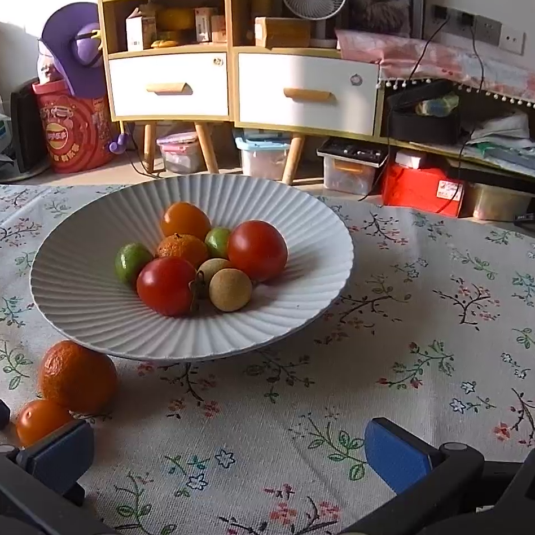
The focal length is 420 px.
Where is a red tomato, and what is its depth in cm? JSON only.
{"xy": [255, 250], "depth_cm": 24.7}
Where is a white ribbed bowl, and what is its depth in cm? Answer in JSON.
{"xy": [77, 290], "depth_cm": 25.2}
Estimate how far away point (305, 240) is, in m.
0.28
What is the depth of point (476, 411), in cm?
19.3
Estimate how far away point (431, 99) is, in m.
0.82
